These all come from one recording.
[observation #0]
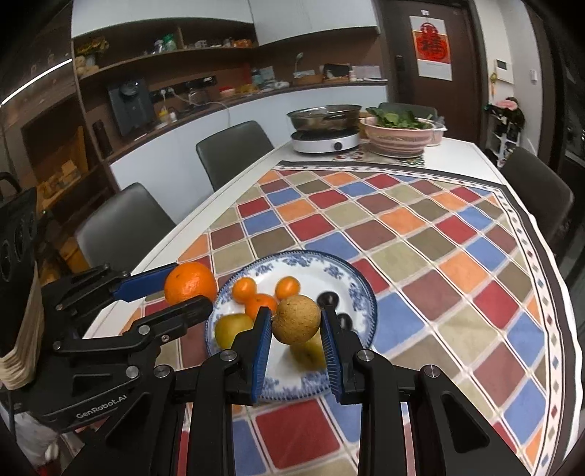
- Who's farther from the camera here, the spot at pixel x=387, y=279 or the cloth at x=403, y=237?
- the cloth at x=403, y=237
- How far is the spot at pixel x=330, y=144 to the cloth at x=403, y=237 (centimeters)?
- 43.8 cm
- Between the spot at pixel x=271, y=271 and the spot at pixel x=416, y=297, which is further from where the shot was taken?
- the spot at pixel x=271, y=271
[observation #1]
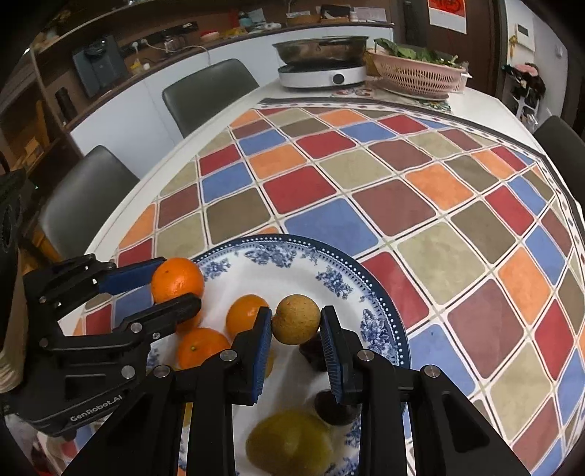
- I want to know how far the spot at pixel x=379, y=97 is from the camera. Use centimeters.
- 40.0 cm
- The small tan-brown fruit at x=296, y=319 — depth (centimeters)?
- 10.8 cm
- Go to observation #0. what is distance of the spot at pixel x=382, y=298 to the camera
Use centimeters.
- 27.1 cm
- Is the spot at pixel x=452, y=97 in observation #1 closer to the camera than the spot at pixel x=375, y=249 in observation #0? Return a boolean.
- false
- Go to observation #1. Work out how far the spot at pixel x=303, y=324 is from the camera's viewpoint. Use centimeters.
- 10.8 cm
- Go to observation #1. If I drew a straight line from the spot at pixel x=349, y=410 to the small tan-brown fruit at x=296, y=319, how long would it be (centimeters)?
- 6.5 cm
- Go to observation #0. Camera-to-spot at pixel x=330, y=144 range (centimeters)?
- 64.3 cm
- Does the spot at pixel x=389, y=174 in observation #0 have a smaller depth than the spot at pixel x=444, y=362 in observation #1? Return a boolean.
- false
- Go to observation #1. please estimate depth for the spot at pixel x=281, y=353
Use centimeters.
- 15.0 cm
